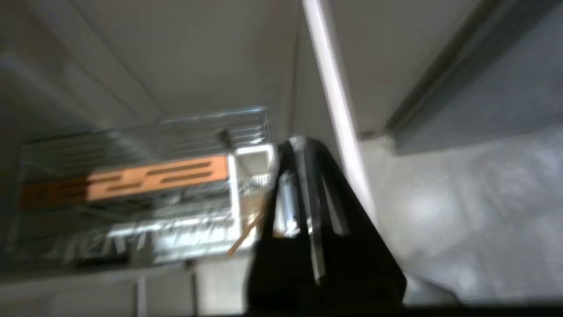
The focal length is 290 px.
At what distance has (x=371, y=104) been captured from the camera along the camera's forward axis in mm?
837

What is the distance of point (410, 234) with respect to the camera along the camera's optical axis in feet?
3.313

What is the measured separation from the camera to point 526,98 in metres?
0.757

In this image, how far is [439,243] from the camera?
99.6 centimetres

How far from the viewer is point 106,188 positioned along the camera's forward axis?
50.7 cm

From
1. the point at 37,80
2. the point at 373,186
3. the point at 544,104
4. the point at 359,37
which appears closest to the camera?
the point at 37,80

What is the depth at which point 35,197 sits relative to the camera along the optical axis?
51.3 centimetres

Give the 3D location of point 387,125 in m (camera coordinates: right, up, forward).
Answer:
(0.402, 0.135, 1.081)

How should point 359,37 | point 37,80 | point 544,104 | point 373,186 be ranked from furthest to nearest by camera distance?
point 373,186 > point 544,104 > point 359,37 > point 37,80

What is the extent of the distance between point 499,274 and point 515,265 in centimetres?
6.6

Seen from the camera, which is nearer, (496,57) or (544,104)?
(496,57)

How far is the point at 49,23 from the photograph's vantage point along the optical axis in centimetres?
41.6

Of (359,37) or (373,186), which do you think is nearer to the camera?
(359,37)

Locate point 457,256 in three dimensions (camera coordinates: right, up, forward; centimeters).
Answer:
(60.9, -32.7, 98.5)

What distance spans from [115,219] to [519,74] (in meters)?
0.905

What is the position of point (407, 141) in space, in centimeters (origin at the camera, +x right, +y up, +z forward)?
(43.1, 6.8, 97.8)

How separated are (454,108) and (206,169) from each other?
655 millimetres

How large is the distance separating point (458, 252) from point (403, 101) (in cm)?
57.1

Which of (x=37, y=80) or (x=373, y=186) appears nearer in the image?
(x=37, y=80)

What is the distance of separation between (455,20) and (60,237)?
32.77 inches

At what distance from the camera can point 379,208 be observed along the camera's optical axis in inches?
40.96

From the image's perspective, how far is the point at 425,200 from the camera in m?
1.040

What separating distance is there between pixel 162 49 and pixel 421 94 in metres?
0.668
